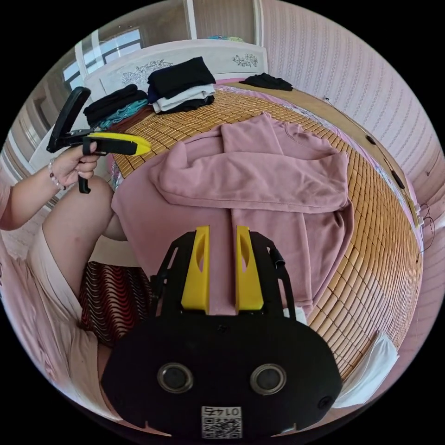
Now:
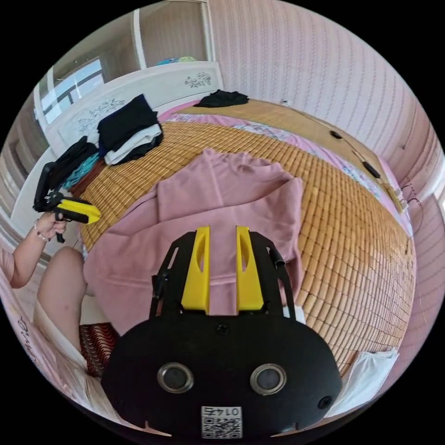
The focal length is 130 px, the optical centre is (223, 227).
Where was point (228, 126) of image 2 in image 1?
[278, 103]
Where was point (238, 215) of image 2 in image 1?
[299, 165]
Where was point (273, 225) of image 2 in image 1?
[327, 180]
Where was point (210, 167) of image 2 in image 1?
[271, 125]
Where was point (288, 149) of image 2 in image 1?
[331, 136]
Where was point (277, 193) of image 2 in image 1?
[330, 158]
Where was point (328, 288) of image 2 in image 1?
[365, 250]
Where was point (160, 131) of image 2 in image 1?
[214, 92]
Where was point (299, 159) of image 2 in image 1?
[341, 146]
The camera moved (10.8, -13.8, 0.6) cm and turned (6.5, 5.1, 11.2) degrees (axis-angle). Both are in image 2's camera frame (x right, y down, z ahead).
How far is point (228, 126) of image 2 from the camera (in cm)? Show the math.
In image 1: (278, 103)
Lens distortion: too large to triangulate
Depth ~ 64.9 cm
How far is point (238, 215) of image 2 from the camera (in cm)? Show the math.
In image 1: (299, 165)
Lens distortion: too large to triangulate
Depth ~ 32.4 cm
